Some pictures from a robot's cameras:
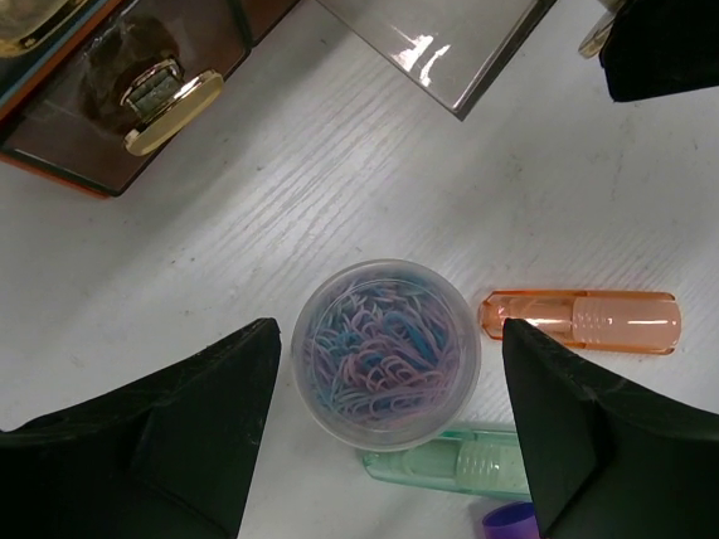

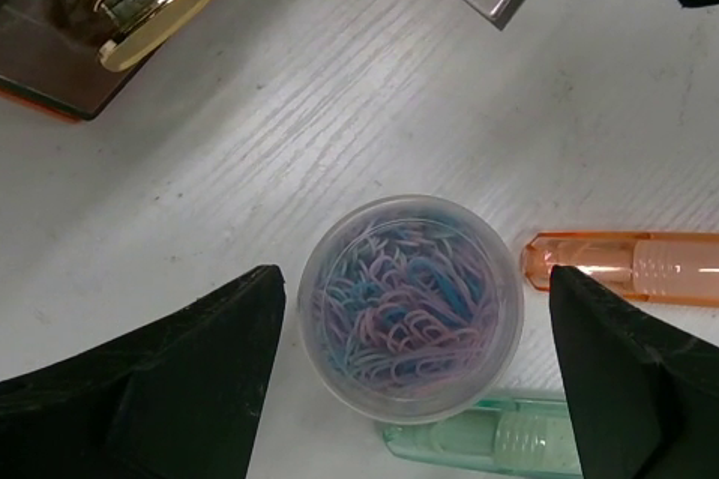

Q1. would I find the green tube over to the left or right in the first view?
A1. right

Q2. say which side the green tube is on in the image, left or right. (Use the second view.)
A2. right

